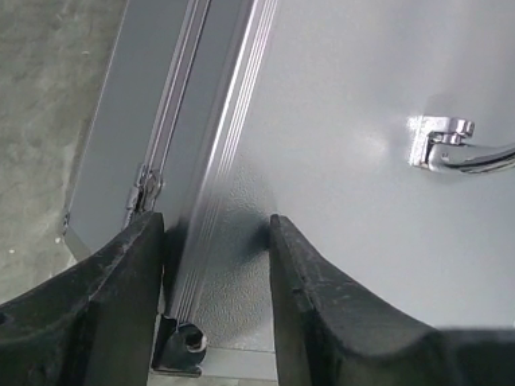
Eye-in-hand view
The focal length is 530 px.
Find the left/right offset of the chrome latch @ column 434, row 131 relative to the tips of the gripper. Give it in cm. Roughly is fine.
6 cm right
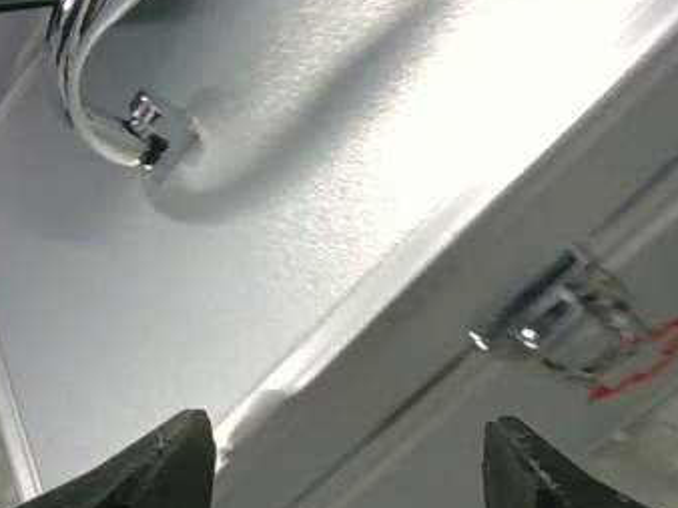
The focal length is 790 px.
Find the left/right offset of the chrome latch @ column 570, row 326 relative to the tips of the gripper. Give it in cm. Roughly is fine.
4 cm right
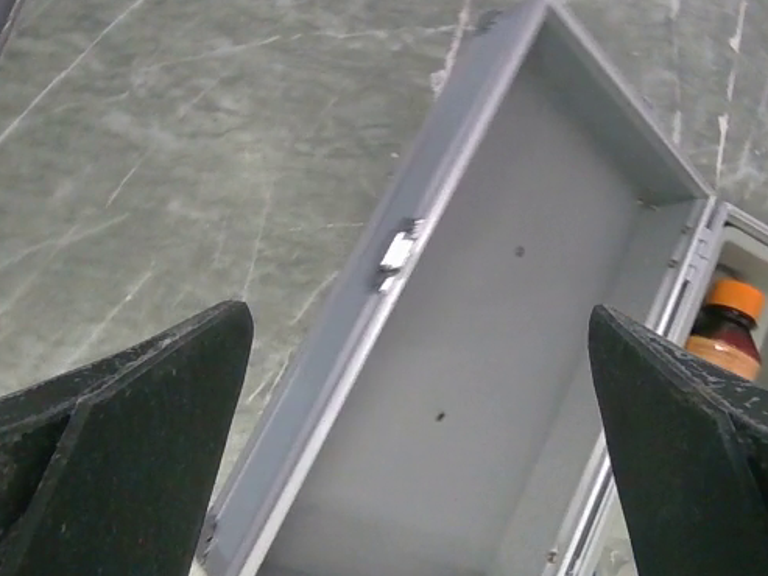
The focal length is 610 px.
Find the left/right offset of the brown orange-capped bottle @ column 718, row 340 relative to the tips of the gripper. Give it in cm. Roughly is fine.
14 cm right
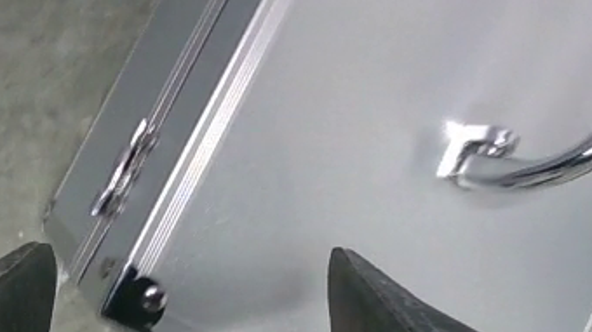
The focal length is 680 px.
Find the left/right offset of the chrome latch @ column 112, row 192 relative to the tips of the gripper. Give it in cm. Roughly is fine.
3 cm left
